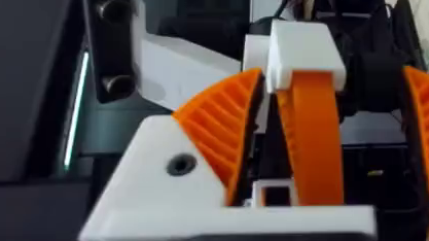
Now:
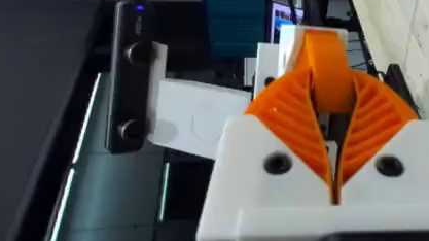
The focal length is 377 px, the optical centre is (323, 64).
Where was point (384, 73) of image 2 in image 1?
[392, 7]
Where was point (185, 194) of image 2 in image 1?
hidden
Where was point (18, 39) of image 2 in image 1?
out of view
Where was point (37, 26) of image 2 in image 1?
out of view
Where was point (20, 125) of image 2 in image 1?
[28, 14]
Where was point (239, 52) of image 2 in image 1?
out of view
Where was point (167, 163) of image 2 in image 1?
hidden
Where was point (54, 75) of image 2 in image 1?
out of view
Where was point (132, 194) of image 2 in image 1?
hidden
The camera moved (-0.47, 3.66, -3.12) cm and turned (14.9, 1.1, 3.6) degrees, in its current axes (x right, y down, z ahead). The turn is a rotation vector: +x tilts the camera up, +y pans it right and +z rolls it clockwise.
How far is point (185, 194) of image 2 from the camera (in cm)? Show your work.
In image 1: hidden, so can't triangulate
Depth ≈ 304.0 cm
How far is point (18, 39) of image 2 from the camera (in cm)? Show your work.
In image 1: out of view, so can't triangulate
Depth ≈ 257.1 cm
